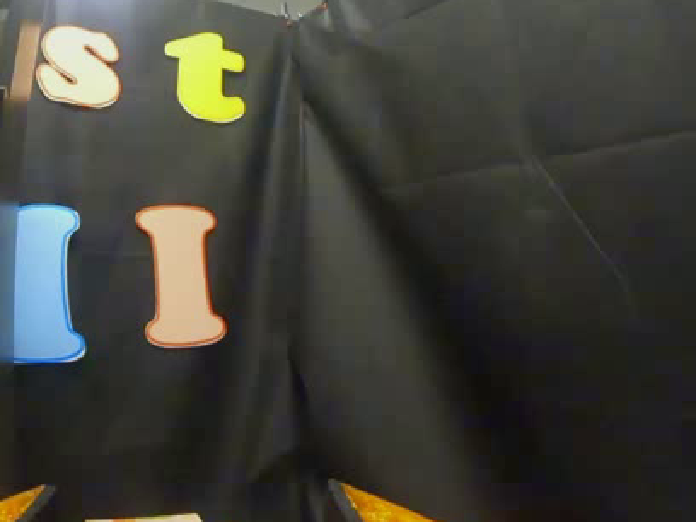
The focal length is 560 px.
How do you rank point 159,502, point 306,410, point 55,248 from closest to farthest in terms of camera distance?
point 55,248 → point 159,502 → point 306,410

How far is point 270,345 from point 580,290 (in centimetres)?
64.8

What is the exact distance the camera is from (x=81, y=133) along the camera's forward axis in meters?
0.897

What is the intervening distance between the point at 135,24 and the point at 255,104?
0.347 metres

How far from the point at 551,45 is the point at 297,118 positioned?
655mm

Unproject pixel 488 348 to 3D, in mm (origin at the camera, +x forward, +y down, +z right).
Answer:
(824, 151, 226)

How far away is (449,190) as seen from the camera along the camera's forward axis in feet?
2.976

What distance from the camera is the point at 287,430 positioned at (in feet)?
3.517

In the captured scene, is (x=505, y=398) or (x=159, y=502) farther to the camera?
(x=159, y=502)

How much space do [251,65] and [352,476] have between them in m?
1.057

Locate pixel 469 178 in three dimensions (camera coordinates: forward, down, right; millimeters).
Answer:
(877, -151, 207)

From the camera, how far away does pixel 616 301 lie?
2.222ft

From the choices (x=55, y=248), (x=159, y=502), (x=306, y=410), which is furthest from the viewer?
(x=306, y=410)

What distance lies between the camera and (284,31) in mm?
1311

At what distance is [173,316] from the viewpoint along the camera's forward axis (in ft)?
3.206

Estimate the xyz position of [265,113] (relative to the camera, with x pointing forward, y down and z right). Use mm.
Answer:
(1216, -391, -180)

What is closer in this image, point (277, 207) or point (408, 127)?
point (408, 127)

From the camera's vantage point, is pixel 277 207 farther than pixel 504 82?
Yes

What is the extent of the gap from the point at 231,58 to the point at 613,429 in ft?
3.752

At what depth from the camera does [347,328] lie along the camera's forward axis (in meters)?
1.035

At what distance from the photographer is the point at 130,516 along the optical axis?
86.1cm

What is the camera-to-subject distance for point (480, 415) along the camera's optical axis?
816 millimetres

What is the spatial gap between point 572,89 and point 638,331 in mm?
395
